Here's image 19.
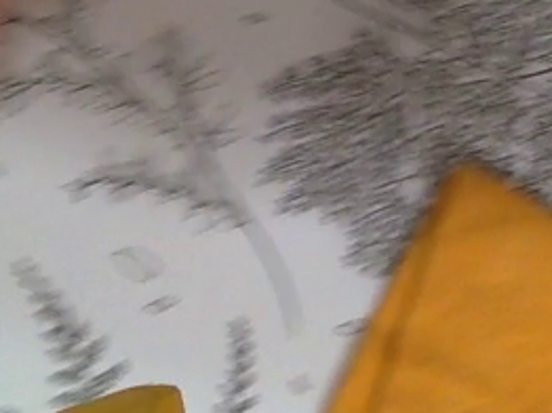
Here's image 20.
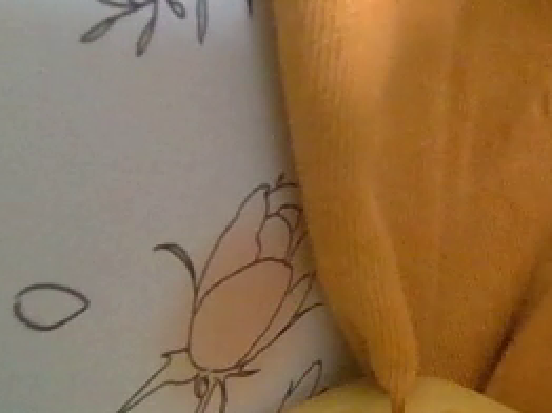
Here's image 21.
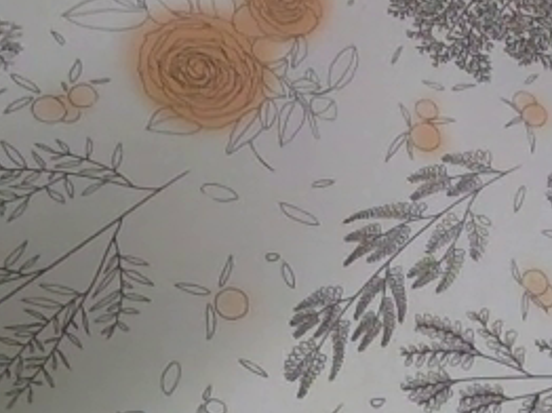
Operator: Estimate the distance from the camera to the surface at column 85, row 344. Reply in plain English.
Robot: The surface at column 85, row 344 sits 0.221 m from the camera.
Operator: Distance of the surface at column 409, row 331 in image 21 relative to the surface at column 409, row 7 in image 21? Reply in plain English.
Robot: The 3D distance between the surface at column 409, row 7 in image 21 and the surface at column 409, row 331 in image 21 comes to 0.124 m.
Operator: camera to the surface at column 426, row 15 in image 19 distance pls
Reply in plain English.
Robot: The z-distance from the camera to the surface at column 426, row 15 in image 19 is 0.163 m.
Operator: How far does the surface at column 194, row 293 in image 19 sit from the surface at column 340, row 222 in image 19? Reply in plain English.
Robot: In the real scene, the surface at column 340, row 222 in image 19 and the surface at column 194, row 293 in image 19 are separated by 0.031 m, point to point.
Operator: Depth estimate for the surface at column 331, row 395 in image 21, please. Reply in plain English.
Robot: The surface at column 331, row 395 in image 21 appears at a camera distance of 0.230 m.
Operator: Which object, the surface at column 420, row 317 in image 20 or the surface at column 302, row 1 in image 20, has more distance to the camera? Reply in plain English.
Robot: Given the surface at column 420, row 317 in image 20 and the surface at column 302, row 1 in image 20, the farther one from the lens is the surface at column 420, row 317 in image 20.
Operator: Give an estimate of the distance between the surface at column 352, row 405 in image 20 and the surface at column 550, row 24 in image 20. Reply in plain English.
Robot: Taking depth into account, the surface at column 352, row 405 in image 20 and the surface at column 550, row 24 in image 20 are 0.050 m apart.
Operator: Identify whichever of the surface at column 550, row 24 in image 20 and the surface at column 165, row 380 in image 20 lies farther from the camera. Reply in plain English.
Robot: Comparing how far the surface at column 550, row 24 in image 20 and the surface at column 165, row 380 in image 20 are from the camera, the farther is the surface at column 550, row 24 in image 20.
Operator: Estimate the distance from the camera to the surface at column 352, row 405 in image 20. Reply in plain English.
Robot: The estimated depth of the surface at column 352, row 405 in image 20 from the camera is 0.086 m.
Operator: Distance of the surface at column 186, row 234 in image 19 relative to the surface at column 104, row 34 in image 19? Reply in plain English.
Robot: The straight-line distance between the surface at column 104, row 34 in image 19 and the surface at column 186, row 234 in image 19 is 0.043 m.
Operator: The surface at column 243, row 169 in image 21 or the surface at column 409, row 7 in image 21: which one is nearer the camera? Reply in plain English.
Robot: Of the surface at column 243, row 169 in image 21 and the surface at column 409, row 7 in image 21, the camera is closer to the surface at column 243, row 169 in image 21.
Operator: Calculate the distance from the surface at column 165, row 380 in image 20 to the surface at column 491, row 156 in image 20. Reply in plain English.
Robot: The actual distance between the surface at column 165, row 380 in image 20 and the surface at column 491, row 156 in image 20 is close to 0.046 m.
